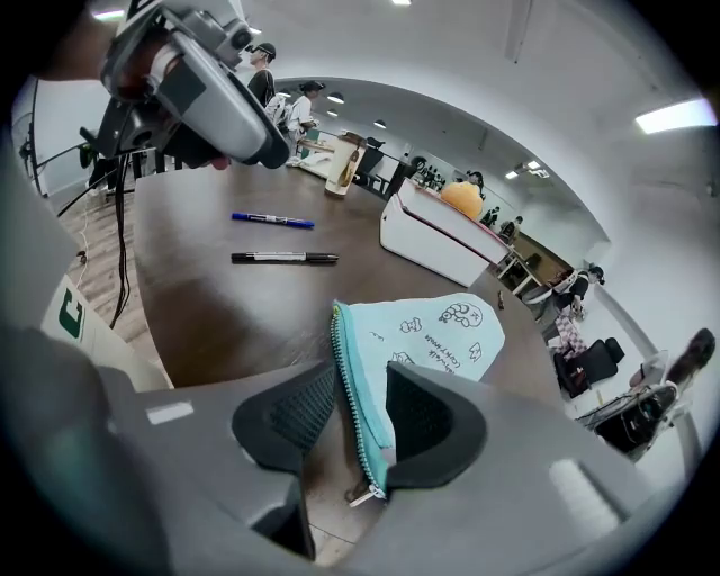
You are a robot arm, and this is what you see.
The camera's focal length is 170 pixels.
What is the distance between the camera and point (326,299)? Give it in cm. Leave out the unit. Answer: 19.4
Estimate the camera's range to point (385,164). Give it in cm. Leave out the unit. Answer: 231.6
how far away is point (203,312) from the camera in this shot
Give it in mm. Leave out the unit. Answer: 122
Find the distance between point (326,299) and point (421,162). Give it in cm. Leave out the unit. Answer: 234.0
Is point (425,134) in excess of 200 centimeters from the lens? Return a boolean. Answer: True
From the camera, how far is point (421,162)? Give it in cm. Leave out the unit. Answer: 178.0
